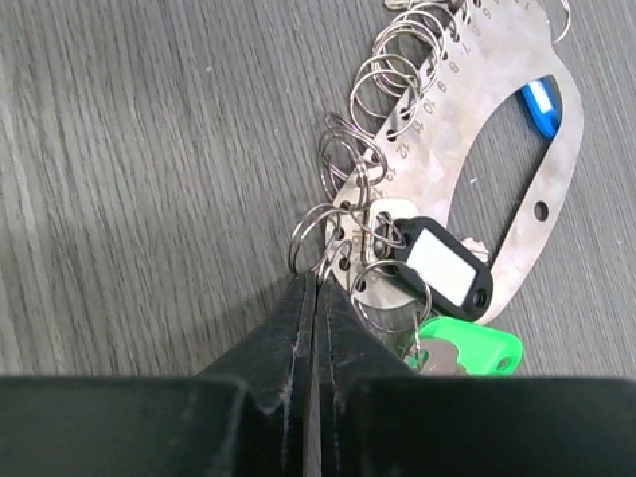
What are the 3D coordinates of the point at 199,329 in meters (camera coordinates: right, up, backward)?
(-0.031, -0.024, -0.139)

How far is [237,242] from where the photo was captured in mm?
148

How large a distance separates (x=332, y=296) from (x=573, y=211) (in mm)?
138

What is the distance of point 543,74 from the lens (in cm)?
20.7

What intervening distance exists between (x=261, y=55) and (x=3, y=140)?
0.248ft

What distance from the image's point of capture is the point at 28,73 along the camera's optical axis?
0.428 feet

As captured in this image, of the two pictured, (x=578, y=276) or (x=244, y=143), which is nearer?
(x=244, y=143)

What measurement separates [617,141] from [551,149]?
2.15 inches

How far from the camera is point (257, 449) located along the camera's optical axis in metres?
0.044

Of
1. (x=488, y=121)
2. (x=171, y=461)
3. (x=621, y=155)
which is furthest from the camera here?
(x=621, y=155)

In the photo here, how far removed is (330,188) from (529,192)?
3.35 inches

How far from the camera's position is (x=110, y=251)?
13.2 centimetres

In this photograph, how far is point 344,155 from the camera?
168 millimetres

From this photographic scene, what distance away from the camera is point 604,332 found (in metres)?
0.211

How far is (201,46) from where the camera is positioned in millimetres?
153

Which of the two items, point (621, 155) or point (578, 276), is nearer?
point (578, 276)

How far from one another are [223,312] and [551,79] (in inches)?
6.42

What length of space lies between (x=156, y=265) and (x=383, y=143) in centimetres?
8.0

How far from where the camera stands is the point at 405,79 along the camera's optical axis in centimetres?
18.2

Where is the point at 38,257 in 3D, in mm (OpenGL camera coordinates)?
(-66, -4, -125)

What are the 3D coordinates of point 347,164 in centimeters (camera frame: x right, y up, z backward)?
(0.9, 2.4, -16.8)

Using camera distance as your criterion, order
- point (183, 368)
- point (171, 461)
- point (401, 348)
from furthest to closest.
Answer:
point (401, 348) → point (183, 368) → point (171, 461)

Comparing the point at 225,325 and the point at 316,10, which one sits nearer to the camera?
the point at 225,325
